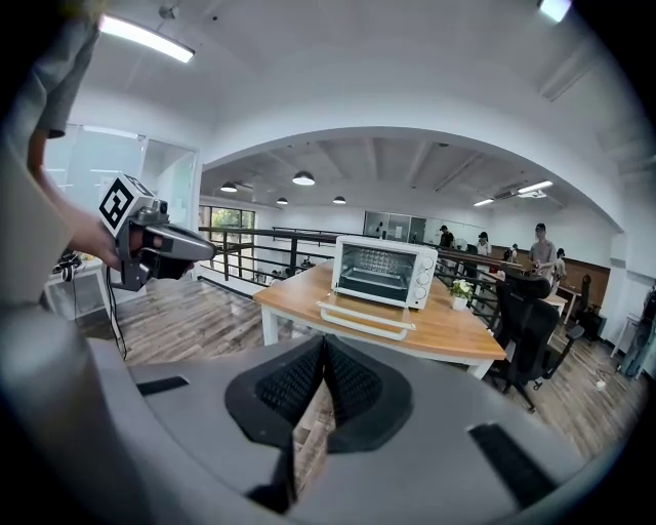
**Identify whichever of the spot at pixel 299,313 and the spot at pixel 371,334 lies farther from the camera.**
spot at pixel 299,313

**Depth reading at the oven? (Unit: cm) Round it.**
87

**What distance separates the spot at pixel 250,325 from the camera? (Unit: cm) Round it.**
152

